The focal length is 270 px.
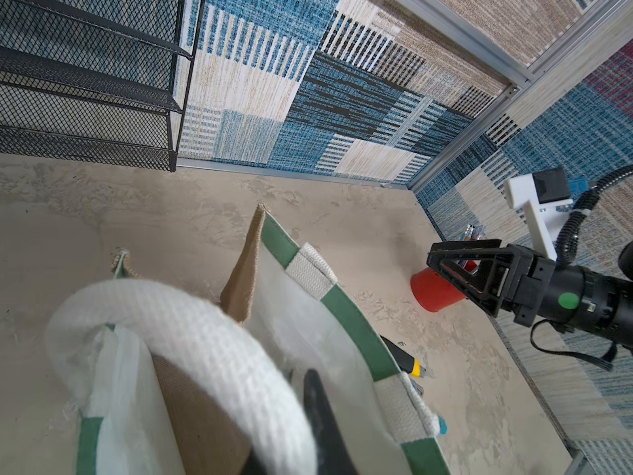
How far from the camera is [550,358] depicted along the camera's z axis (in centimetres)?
70.7

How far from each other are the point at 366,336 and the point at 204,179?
41.8 cm

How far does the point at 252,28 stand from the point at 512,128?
2.339ft

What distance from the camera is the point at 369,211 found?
718mm

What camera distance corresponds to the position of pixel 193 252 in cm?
41.4

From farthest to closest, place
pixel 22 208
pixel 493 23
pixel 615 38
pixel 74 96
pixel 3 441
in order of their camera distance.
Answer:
1. pixel 615 38
2. pixel 493 23
3. pixel 74 96
4. pixel 22 208
5. pixel 3 441

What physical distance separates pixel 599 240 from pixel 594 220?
0.136 feet

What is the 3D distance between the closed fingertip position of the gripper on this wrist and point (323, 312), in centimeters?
14.5

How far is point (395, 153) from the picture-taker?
778 mm

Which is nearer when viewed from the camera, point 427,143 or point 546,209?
point 546,209

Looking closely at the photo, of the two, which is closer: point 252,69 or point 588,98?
point 252,69

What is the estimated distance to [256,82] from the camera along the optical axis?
46.0cm

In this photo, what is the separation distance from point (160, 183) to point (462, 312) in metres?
0.73

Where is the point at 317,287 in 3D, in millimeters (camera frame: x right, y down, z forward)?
(0, 41, 235)

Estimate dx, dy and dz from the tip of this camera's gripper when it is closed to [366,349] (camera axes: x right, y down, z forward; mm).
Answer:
(46, 38, 128)

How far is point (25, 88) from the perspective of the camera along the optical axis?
336mm

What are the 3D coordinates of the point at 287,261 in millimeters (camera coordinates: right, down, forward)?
(-27, 20, 235)

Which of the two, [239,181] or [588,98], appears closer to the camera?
[239,181]

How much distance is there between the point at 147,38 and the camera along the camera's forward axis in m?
0.34

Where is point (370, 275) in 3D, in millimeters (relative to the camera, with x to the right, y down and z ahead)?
(115, 76, 589)

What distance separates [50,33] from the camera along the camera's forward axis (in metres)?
0.31

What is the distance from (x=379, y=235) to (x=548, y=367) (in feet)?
1.71

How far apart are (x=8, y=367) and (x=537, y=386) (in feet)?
3.37

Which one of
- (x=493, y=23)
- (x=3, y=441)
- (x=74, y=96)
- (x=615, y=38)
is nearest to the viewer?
(x=3, y=441)

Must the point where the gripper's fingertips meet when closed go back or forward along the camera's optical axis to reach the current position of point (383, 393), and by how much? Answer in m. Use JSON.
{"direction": "forward", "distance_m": 0.118}

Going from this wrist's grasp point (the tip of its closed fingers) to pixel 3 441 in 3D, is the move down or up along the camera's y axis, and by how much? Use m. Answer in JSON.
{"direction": "down", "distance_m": 0.132}

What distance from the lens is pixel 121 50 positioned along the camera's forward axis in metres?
0.35
